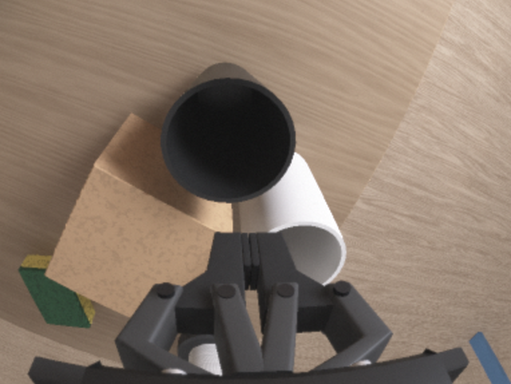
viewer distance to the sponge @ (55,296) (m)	0.340
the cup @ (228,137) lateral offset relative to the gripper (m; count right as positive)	-0.003
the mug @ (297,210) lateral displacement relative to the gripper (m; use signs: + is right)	0.039
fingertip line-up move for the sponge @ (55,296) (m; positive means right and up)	(-0.190, -0.218)
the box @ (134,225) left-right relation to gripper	left
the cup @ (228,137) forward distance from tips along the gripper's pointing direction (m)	0.147
